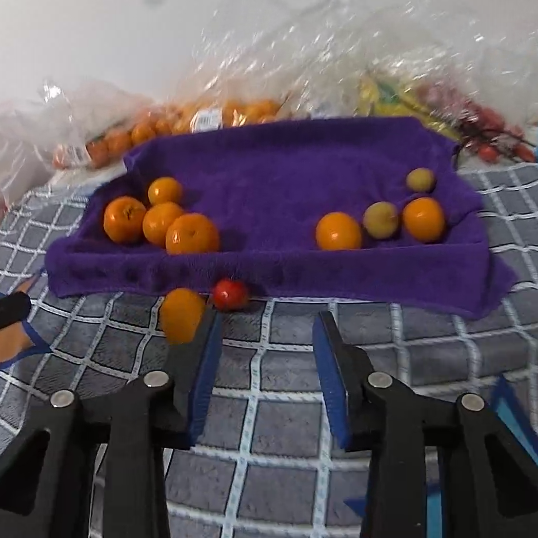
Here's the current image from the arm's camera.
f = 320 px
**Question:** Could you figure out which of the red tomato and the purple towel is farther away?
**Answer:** the purple towel

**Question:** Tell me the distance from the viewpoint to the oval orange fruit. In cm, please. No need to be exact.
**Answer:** 19 cm

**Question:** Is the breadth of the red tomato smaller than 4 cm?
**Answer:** yes

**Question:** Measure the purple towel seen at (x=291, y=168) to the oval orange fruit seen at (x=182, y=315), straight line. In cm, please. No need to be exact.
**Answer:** 20 cm

